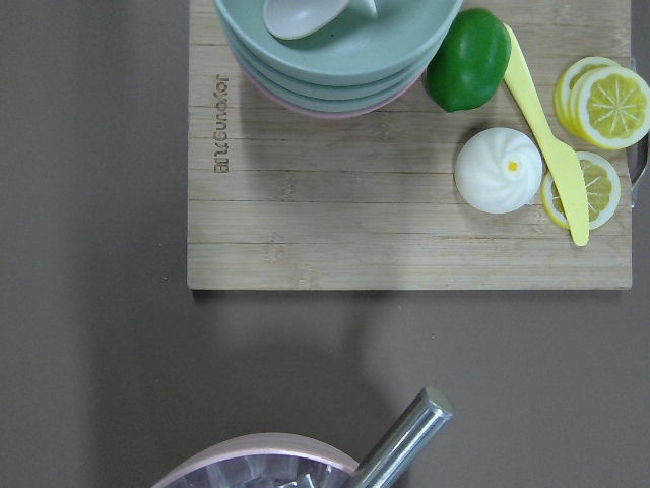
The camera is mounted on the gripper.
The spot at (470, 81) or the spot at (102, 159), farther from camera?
the spot at (102, 159)
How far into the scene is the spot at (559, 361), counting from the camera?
around 36.6cm
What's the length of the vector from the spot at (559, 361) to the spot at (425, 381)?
around 10.7cm
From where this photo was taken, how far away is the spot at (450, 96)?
around 31.2cm
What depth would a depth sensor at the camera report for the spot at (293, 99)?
around 26.9cm
